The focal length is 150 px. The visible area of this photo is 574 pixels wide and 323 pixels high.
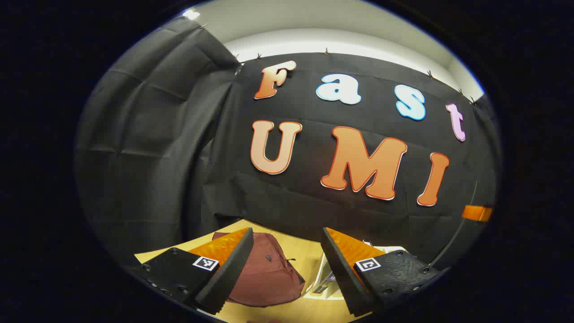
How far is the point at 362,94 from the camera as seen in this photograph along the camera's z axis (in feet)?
1.748

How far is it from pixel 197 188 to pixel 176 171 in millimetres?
187

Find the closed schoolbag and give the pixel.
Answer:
[269, 278]

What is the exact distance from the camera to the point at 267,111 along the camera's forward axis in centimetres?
73.7

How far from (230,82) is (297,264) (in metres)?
1.281

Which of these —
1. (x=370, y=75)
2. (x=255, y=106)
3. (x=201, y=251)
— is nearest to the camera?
(x=201, y=251)

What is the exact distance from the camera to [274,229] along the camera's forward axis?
751 mm

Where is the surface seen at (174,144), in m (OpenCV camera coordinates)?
(-0.599, -0.123, 0.591)

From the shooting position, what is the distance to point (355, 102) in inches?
21.78

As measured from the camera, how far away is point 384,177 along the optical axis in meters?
0.526

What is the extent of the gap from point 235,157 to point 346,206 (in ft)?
2.246

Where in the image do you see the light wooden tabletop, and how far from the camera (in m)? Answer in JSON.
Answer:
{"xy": [305, 258], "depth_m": 0.529}

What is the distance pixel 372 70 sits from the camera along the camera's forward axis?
0.478 meters

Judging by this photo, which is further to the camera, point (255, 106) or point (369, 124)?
point (255, 106)

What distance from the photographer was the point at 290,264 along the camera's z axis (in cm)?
46.7

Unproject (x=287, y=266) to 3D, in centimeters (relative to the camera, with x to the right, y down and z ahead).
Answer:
(0.4, 43.9, 41.8)

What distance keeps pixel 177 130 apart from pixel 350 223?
1.062 metres

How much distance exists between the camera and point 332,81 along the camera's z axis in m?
0.592

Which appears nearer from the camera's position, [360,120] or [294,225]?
[360,120]
